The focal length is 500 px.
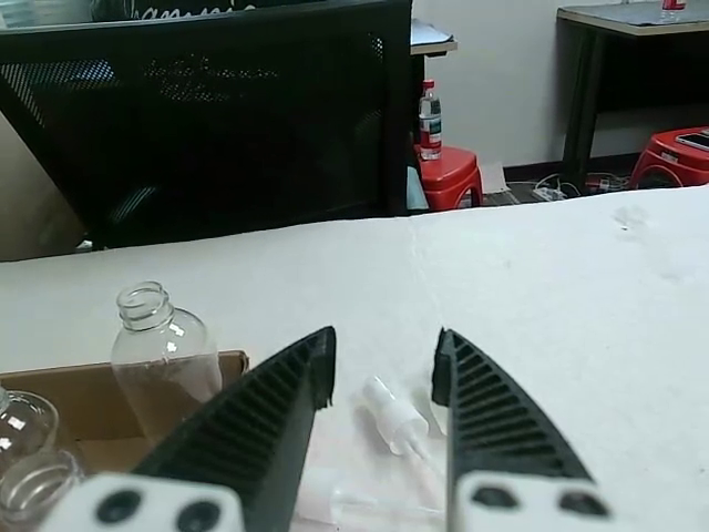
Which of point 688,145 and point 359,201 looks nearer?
point 359,201

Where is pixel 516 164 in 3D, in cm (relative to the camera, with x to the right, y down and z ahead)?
(57.7, -33.0, 173.6)

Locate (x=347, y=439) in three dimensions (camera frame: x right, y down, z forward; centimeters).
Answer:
(-0.1, 9.5, 26.8)

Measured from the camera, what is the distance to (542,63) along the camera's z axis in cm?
156.5

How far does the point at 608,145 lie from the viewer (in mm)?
1622

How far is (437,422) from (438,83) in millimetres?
1484

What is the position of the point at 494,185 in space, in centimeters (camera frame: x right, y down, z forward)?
(47.7, -24.6, 165.1)

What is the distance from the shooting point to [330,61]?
505 millimetres

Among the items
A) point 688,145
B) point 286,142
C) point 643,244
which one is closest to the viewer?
point 643,244

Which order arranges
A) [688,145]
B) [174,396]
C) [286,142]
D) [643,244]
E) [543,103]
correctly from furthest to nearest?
1. [543,103]
2. [688,145]
3. [286,142]
4. [643,244]
5. [174,396]

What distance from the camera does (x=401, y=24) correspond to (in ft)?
1.580

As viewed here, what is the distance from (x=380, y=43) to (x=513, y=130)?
4.284ft

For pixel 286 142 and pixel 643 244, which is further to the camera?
pixel 286 142

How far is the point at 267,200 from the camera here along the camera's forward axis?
1.977ft

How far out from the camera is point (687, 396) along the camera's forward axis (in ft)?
0.877

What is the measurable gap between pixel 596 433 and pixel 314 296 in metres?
0.205

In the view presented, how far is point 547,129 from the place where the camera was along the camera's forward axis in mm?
1676

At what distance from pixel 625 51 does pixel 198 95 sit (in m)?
1.395

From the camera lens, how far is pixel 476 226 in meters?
0.442

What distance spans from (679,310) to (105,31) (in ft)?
1.707

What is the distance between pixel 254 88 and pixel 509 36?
1260 millimetres

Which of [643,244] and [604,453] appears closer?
[604,453]

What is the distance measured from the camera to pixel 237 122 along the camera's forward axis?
54.3 cm
